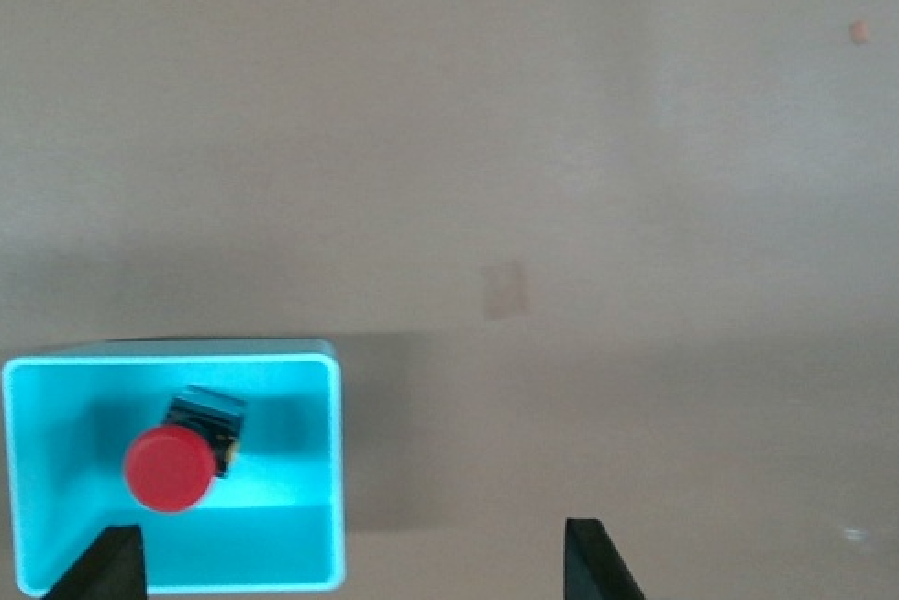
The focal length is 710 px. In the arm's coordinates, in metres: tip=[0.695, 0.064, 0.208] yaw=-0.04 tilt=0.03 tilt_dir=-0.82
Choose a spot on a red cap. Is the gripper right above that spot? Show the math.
Red cap: at (167, 459)
Spot straight below the gripper: (377, 345)
Offset right in the image ≈ -0.088 m
Offset up in the image ≈ -0.031 m
Image right, in the arm's axes = (cos(yaw), sin(yaw)) = (cos(-0.04), sin(-0.04)) = (0.999, -0.040)
Image up, in the arm's axes = (-sin(yaw), cos(yaw)) = (0.040, 0.999)
Move = offset right × image right + offset up × image up = -0.088 × (0.999, -0.040) + (-0.031) × (0.040, 0.999) = (-0.089, -0.027) m
Target = tip + move = (0.695, 0.064) + (-0.089, -0.027) = (0.606, 0.037) m
Length of the move = √((-0.089)² + (-0.027)²) = 0.093 m
Lined up (within 0.02 m)? 0.093 ≥ 0.02, so no
